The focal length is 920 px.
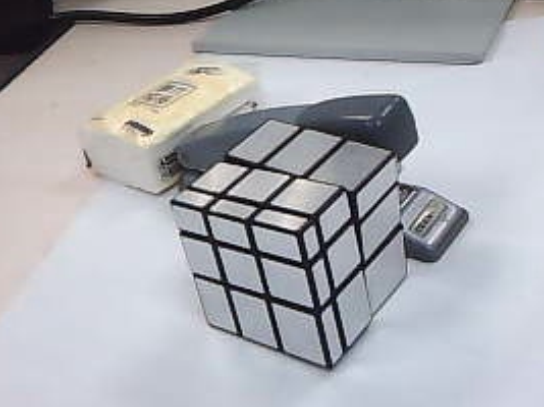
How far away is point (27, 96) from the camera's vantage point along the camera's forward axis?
55.2 centimetres

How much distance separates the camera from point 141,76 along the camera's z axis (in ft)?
1.804

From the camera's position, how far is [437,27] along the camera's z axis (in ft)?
1.722

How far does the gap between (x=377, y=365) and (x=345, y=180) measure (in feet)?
0.213

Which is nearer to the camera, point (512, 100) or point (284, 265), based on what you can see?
point (284, 265)

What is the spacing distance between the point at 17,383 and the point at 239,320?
3.30 inches

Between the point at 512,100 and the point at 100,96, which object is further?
the point at 100,96

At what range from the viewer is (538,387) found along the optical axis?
0.301 metres

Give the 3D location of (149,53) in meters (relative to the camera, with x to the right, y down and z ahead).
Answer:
(-0.077, -0.094, 0.577)

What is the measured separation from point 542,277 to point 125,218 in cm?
18.7

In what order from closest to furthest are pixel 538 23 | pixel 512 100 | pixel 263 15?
pixel 512 100
pixel 538 23
pixel 263 15

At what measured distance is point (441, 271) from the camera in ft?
1.169

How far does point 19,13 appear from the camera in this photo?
0.641 meters

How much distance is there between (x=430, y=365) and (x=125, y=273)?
138 millimetres

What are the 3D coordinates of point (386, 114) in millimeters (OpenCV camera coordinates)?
(44, -34, 350)

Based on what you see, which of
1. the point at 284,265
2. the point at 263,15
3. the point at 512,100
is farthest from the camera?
the point at 263,15

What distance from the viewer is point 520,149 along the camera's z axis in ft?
1.364

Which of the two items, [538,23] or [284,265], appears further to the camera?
[538,23]

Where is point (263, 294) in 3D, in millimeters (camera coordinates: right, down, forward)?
(-3, 31, 319)

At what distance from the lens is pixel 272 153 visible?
335mm

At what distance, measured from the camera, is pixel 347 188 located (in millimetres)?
310

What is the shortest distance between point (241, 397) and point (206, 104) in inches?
6.58

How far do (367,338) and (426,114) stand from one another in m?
0.159
